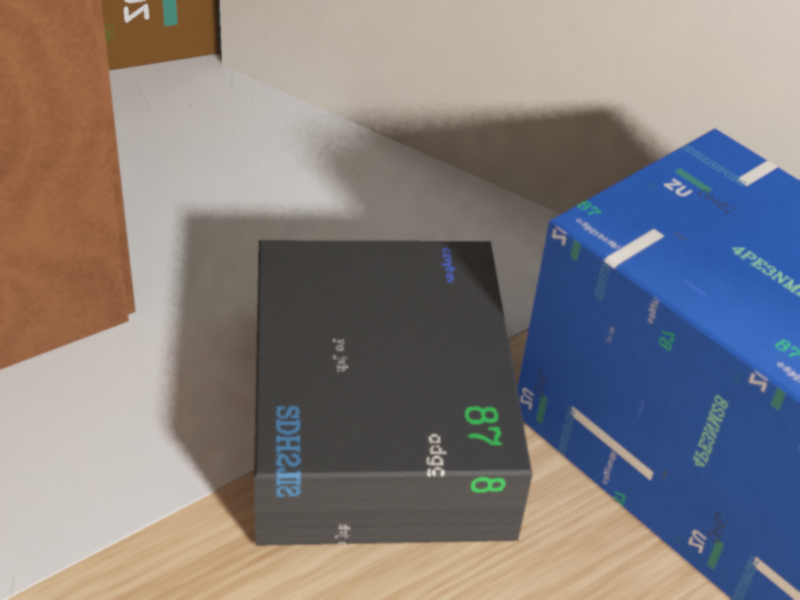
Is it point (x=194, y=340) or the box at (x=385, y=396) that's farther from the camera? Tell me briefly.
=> The more distant is point (x=194, y=340).
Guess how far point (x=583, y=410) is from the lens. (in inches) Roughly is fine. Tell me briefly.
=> 14 inches, roughly.
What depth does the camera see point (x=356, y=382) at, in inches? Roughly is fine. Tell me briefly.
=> Its depth is about 13 inches.
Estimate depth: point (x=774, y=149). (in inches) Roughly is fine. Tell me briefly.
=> It's about 15 inches away.
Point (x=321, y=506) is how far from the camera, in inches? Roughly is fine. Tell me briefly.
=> Depth: 13 inches.
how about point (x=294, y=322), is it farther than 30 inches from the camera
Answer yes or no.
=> No.
